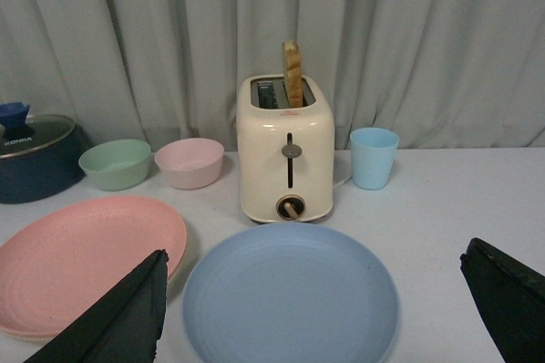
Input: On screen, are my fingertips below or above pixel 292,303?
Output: In the shot, the fingertips are above pixel 292,303.
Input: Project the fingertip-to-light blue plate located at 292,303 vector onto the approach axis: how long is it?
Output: Roughly 19.6 centimeters.
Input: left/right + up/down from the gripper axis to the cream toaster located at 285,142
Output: You'd move 0.9 centimeters right and 12.5 centimeters down.
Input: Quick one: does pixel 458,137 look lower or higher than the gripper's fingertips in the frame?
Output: In the frame, pixel 458,137 appears higher than the gripper's fingertips.
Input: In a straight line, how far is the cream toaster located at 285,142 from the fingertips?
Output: 35.1 centimeters.
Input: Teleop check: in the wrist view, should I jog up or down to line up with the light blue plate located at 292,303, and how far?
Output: Target offset 25.6 centimeters down.
